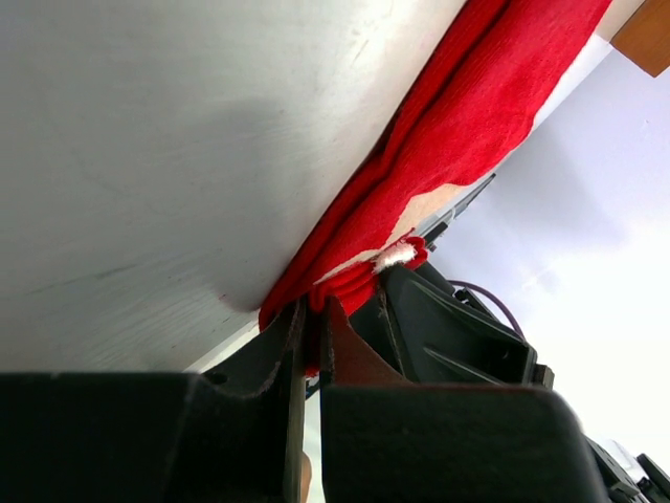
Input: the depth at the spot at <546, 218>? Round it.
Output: 25 inches.
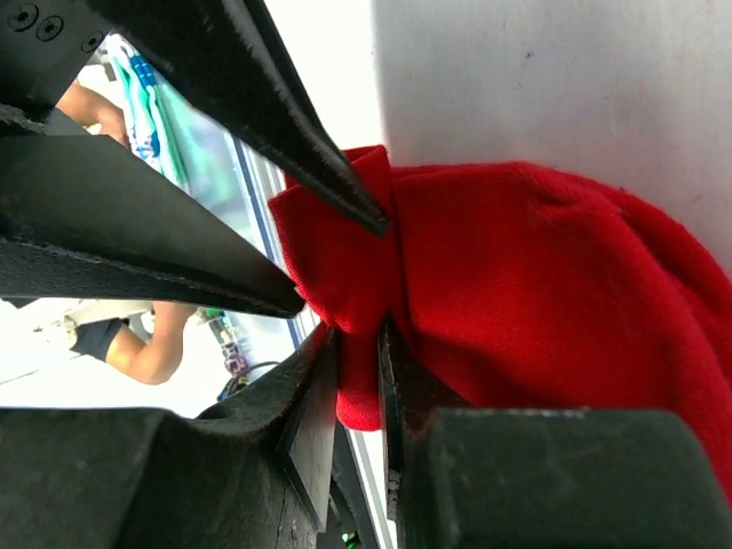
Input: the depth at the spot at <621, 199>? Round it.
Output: 3 inches.
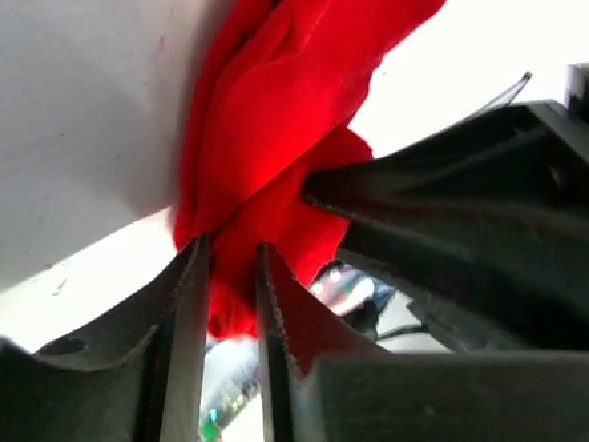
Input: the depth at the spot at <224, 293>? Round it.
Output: 6 inches.
